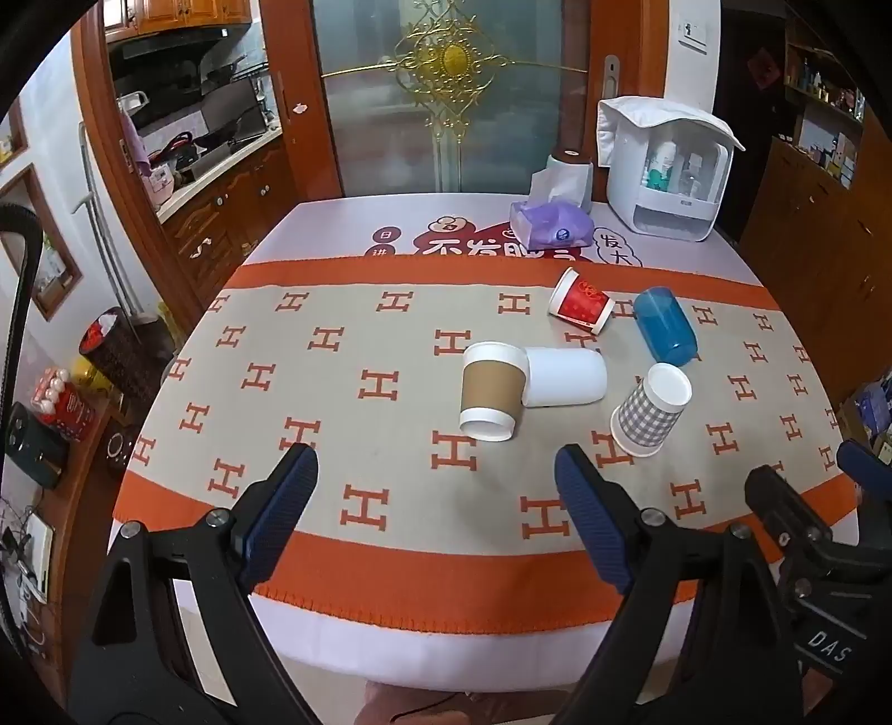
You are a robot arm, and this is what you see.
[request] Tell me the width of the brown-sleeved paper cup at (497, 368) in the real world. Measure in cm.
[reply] 6.0 centimetres
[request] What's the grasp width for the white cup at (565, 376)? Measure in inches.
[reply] 2.4 inches
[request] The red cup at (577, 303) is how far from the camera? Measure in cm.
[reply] 41.9 centimetres
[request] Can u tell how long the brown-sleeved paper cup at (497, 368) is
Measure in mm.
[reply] 106 millimetres
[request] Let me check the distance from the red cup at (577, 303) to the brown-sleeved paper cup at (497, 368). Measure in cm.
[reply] 16.7 centimetres
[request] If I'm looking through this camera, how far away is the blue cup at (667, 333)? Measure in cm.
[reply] 38.2 centimetres
